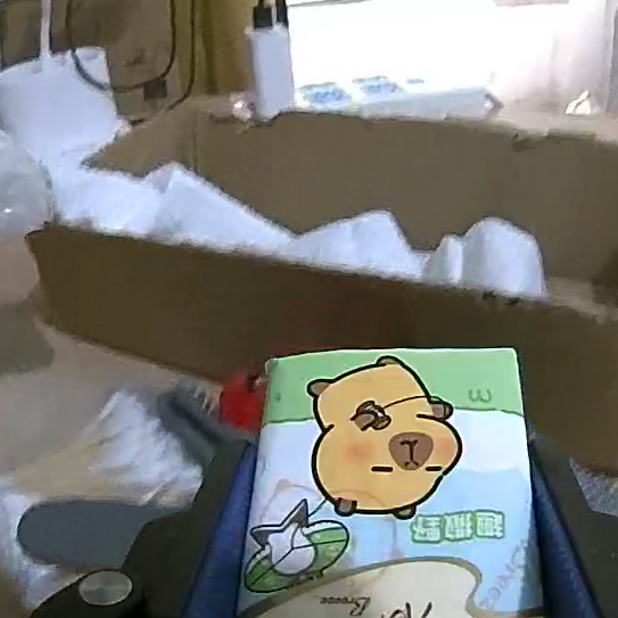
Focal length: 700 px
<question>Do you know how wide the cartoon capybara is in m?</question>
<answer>0.023 meters</answer>
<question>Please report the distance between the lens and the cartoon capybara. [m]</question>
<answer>0.111 meters</answer>
